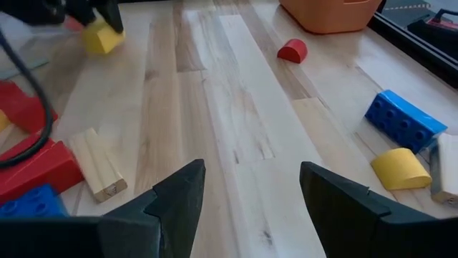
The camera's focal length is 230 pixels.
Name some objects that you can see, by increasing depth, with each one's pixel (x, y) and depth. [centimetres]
1. blue toy brick: [41, 201], 17.1 cm
2. red half-cylinder block: [55, 165], 18.3 cm
3. yellow half-cylinder block: [398, 168], 19.9 cm
4. natural wooden block: [99, 168], 20.0 cm
5. red toy block: [31, 139], 20.3 cm
6. blue toy brick: [406, 125], 22.4 cm
7. red half-cylinder block: [26, 112], 23.3 cm
8. red toy block: [30, 117], 23.7 cm
9. yellow half-cylinder block: [4, 121], 24.3 cm
10. red toy block: [12, 97], 24.8 cm
11. yellow half-cylinder block: [98, 37], 31.2 cm
12. red toy block: [295, 50], 33.2 cm

